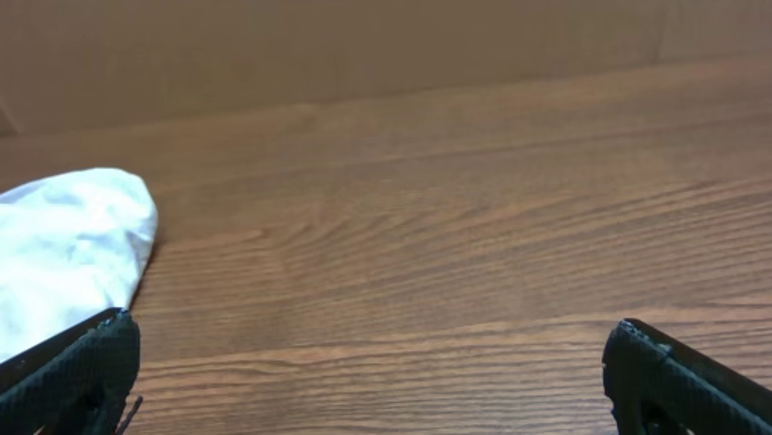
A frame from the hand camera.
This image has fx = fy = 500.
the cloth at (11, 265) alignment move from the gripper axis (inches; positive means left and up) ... 9, -5
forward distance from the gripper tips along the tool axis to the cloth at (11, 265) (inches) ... 7
